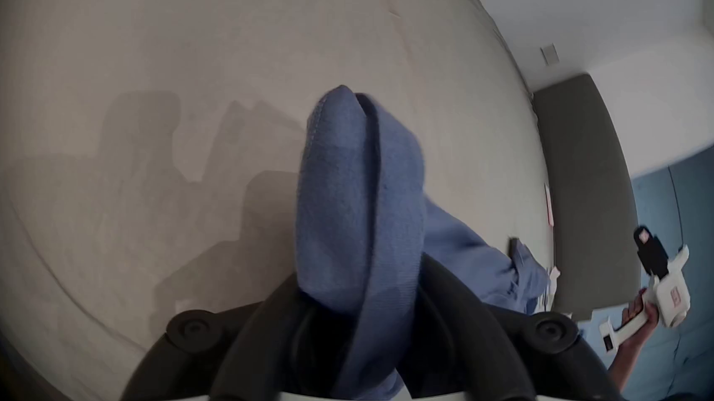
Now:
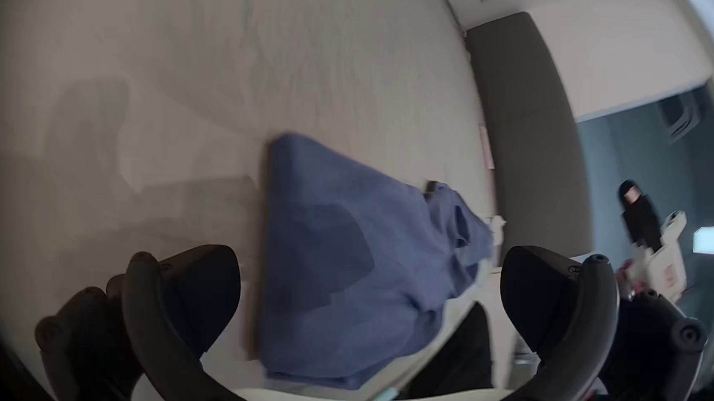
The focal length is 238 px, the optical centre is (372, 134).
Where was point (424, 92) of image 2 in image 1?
[505, 172]
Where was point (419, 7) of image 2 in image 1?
[500, 95]
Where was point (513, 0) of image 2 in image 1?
[576, 62]
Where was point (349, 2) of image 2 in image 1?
[467, 122]
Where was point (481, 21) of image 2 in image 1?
[547, 83]
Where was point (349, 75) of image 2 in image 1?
[471, 175]
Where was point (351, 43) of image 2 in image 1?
[470, 153]
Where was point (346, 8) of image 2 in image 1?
[466, 127]
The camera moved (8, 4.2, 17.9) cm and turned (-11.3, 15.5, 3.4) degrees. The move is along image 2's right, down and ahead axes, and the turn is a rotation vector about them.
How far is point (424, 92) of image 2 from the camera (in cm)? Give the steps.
Same point in image 1: (505, 172)
Lens distortion: too large to triangulate
Estimated depth ≈ 41.0 cm
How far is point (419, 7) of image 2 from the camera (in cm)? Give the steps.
Same point in image 1: (500, 95)
Lens distortion: too large to triangulate
Estimated depth ≈ 54.5 cm
